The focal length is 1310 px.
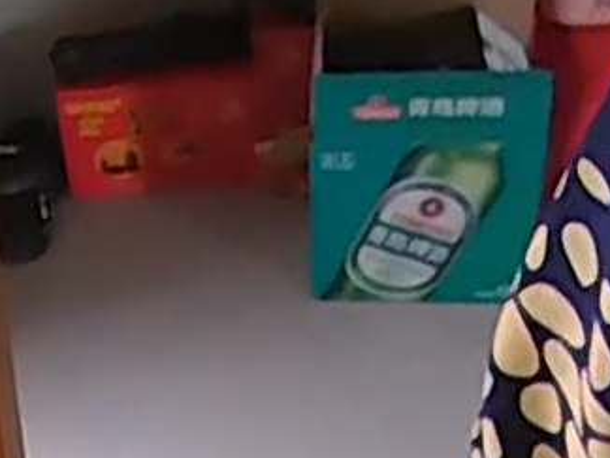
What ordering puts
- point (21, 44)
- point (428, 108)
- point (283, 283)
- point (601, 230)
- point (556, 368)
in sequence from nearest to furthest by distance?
point (601, 230)
point (556, 368)
point (428, 108)
point (283, 283)
point (21, 44)

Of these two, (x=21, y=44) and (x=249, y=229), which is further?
(x=21, y=44)

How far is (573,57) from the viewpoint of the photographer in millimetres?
1770

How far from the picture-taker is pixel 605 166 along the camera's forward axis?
0.30m

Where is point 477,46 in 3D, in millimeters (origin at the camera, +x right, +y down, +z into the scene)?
(210, -224, 1645)

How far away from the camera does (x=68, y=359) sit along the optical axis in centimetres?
172.2

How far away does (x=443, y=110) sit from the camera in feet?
5.21

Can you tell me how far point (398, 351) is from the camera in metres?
1.70

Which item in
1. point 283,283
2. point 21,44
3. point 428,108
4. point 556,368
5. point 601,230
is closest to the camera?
point 601,230

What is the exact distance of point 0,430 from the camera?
68.9 cm

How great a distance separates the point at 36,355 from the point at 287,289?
0.34 meters

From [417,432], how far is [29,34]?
92.9 cm

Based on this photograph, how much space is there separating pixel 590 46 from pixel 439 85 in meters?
0.30

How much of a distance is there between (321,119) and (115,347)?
1.397 feet

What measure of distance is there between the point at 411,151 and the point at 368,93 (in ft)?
0.30

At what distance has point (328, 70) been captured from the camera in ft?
5.17

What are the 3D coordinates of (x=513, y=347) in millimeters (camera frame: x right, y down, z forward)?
(56, 32, 363)

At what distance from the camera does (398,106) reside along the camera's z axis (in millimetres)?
1585

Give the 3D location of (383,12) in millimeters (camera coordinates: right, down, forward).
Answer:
(96, -270, 1660)

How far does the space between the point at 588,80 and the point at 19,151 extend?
0.78m

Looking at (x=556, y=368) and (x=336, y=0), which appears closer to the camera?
(x=556, y=368)

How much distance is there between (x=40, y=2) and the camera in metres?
2.02

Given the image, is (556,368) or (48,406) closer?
(556,368)
